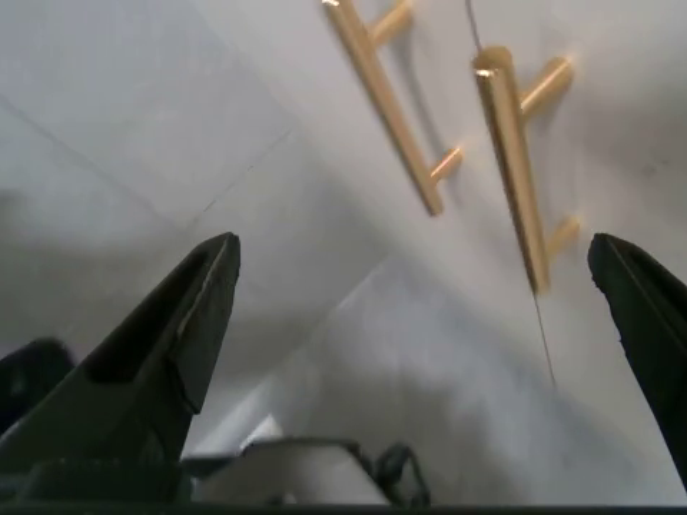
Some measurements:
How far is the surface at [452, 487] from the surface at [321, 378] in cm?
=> ~30.5 cm
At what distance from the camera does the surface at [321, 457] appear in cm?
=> Roughly 57.5 cm.
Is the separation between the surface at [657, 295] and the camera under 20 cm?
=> yes
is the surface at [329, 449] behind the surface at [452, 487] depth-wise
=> no
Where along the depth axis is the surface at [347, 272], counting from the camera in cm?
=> Looks like 91.2 cm.
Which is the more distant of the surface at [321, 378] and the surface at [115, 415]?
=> The surface at [321, 378] is farther.
